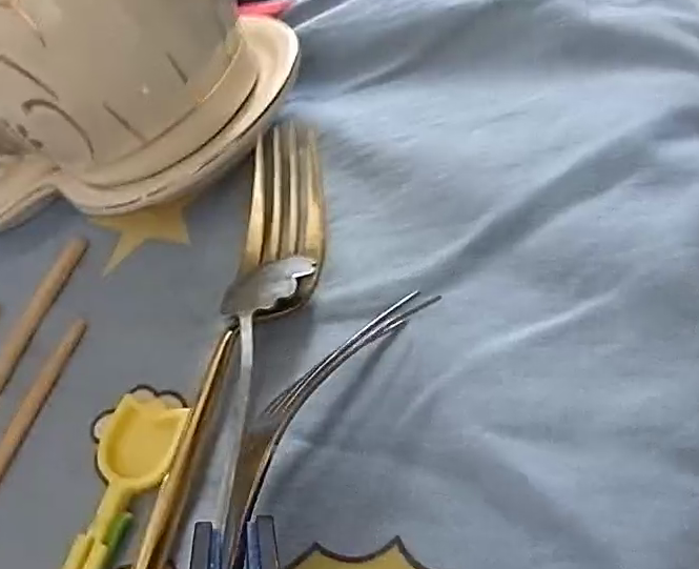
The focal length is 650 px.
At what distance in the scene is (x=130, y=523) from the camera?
5.76 inches

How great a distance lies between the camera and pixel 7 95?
161mm

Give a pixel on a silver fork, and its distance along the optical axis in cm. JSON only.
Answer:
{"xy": [322, 363], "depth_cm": 15.5}

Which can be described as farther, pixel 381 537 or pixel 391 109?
pixel 391 109

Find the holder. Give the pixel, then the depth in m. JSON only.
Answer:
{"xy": [48, 38], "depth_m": 0.151}

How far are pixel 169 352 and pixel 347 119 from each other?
0.308 feet

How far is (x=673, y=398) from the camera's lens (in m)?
0.116

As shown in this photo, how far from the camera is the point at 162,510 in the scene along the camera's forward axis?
139mm

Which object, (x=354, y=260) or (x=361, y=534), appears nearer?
(x=361, y=534)

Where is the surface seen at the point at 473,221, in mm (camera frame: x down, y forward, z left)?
(-16, 162, -31)

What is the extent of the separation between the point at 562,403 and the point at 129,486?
10.4 centimetres

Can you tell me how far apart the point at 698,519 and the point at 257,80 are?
0.178m

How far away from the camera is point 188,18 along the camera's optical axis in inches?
6.76

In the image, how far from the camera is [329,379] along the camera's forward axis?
15.2 cm

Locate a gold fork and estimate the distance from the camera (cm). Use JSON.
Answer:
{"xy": [285, 195], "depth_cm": 19.4}

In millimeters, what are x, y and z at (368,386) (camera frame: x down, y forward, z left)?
(23, 146, -4)

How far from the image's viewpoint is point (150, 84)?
0.571 ft

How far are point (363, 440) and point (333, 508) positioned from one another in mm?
16

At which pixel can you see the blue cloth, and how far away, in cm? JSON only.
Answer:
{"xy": [603, 215], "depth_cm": 14.7}

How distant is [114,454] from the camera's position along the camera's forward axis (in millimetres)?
159

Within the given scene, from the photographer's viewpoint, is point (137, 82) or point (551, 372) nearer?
point (551, 372)
